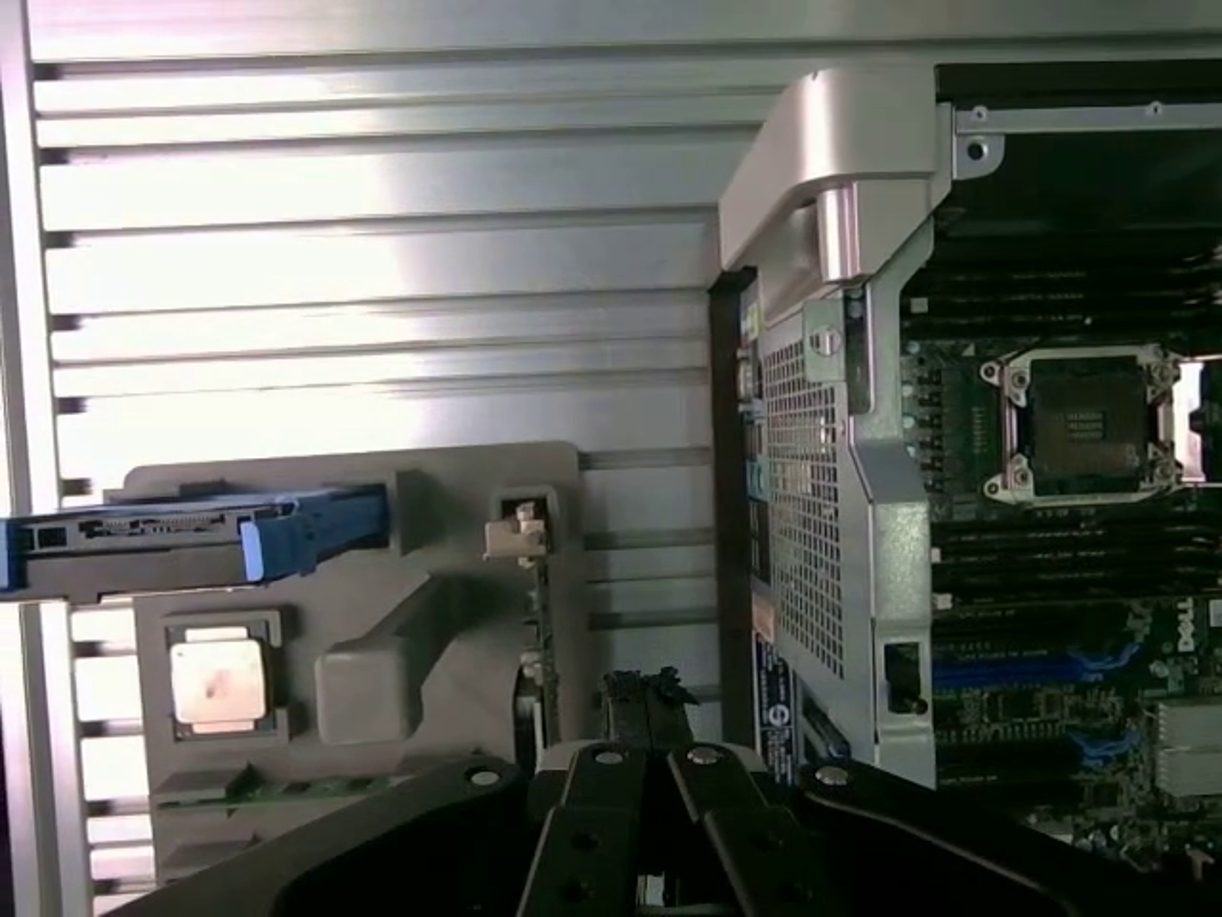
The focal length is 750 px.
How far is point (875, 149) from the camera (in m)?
0.203
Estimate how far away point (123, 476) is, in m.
0.366
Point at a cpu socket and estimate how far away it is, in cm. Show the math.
Position in the image: (1089, 415)
Edge pixels: (1003, 428), (1173, 423)
Span in the image = sqrt((1173 - 1003)^2 + (428 - 423)^2) = 170 px
True span: about 8.1 cm
Distance = focal length * true span / span in the image = 750 * 8.1 / 170 = 35.7 cm
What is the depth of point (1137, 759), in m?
0.365
